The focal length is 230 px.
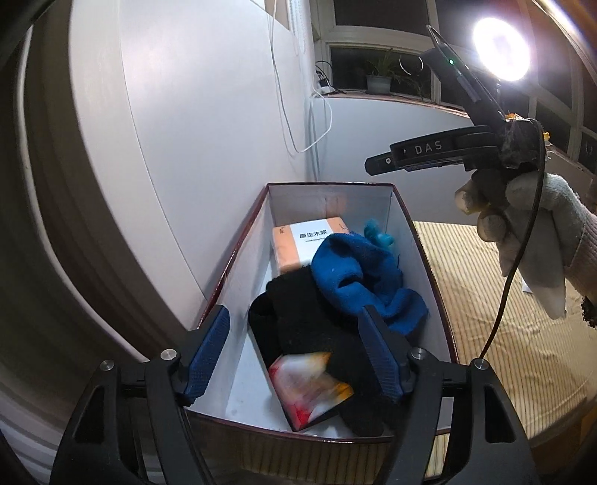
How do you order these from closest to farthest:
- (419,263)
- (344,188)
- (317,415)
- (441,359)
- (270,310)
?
1. (441,359)
2. (317,415)
3. (419,263)
4. (270,310)
5. (344,188)

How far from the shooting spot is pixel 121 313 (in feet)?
0.367

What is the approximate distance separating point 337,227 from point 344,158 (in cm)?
45.5

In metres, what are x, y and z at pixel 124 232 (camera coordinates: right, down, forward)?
(-0.087, -0.008, 0.095)

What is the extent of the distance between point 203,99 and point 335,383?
0.855ft

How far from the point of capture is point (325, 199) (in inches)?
12.69

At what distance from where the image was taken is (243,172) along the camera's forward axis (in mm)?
258

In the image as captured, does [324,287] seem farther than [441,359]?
Yes

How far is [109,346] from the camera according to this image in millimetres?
106

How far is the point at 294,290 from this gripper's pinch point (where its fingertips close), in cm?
8.6

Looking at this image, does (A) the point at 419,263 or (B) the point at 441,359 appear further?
(A) the point at 419,263

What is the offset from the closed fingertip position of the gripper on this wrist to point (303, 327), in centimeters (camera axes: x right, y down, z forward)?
(0.9, 3.6, 6.4)

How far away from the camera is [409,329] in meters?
0.167

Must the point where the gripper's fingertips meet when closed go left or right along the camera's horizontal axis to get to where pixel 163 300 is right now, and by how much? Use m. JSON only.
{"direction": "left", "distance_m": 0.082}

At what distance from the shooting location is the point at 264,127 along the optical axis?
30.6 cm

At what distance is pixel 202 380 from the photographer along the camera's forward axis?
7.2 cm

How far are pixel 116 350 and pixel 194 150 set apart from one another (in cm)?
16.0

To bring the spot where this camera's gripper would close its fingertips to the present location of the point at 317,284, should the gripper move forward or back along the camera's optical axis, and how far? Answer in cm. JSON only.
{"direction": "forward", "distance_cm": 8.3}

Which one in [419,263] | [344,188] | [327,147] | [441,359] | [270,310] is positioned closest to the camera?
[441,359]

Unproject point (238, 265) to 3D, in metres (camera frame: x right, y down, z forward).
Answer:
(-0.055, 0.019, 0.225)

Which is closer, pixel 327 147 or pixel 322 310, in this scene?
pixel 322 310

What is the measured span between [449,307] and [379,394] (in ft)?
0.521

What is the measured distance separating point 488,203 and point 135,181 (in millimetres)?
249

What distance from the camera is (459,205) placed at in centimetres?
15.4

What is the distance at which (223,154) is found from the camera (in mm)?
207

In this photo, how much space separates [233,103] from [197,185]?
0.365 feet

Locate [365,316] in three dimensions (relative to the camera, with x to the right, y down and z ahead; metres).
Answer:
(0.033, 0.032, 0.099)
